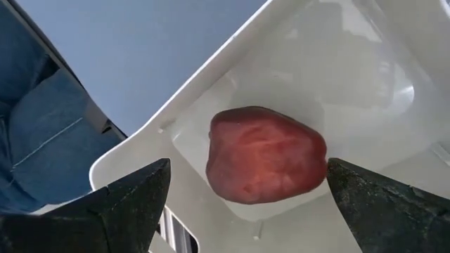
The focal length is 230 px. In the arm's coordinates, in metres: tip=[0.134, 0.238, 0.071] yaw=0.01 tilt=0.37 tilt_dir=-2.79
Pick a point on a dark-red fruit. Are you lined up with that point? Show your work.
Dark-red fruit: at (266, 163)
Going straight down, the gripper lands at: (255, 150)
Gap right in the image: about 0.007 m
Gap up in the image: about -0.007 m
Image right, in the arm's axes = (cos(yaw), sin(yaw)) = (cos(0.01), sin(0.01)) = (1.000, 0.010)
Image up, in the arm's axes = (-sin(yaw), cos(yaw)) = (-0.010, 1.000)
Move = gap right * image right + gap up * image up = 0.007 * (1.000, 0.010) + (-0.007) * (-0.010, 1.000) = (0.007, -0.007) m
New position = tip + move = (0.134, 0.238) + (0.007, -0.007) = (0.141, 0.231) m
Length of the move = sqrt(0.007^2 + (-0.007)^2) = 0.010 m
Lined up (within 0.02 m)? 0.010 < 0.02, so yes
